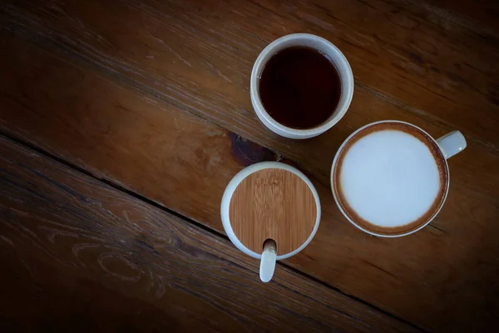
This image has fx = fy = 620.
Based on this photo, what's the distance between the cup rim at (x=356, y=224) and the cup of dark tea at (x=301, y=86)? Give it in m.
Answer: About 0.123 metres.
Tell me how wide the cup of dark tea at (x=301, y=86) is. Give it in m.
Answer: About 0.084 metres.
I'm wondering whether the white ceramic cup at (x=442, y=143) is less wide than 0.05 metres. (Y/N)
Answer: N.
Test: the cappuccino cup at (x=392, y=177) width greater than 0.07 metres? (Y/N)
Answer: Y.
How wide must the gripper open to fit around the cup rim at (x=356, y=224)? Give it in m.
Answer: About 0.097 metres.
